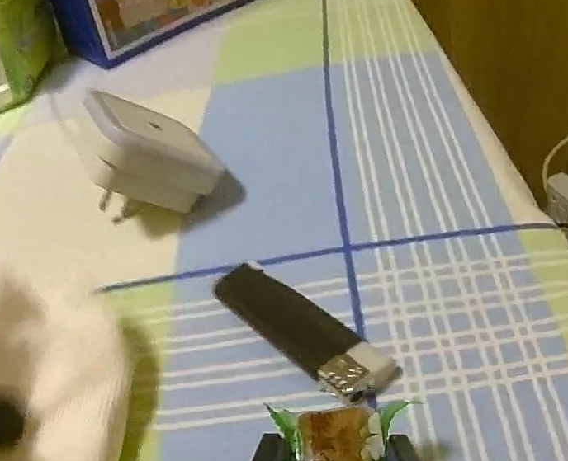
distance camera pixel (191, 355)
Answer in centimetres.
Its depth is about 23.4 cm.
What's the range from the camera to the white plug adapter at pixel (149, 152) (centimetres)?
The camera is 26.2 cm from the white plug adapter at pixel (149, 152).
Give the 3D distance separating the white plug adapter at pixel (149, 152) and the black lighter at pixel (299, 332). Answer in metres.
About 0.103 m, straight-line.
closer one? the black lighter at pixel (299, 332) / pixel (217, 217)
Should be the black lighter at pixel (299, 332).
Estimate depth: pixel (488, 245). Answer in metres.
That's 0.250 m.
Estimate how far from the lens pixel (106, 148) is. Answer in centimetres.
25.8 cm from the camera.
